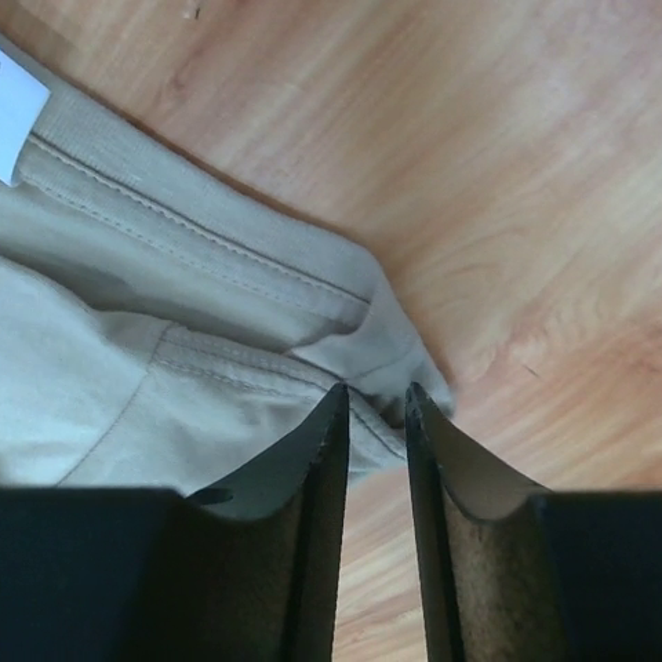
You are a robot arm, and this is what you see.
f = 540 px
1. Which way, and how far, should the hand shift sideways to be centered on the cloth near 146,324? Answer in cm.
left 6.3 cm
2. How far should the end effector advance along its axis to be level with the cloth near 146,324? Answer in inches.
0.5 in
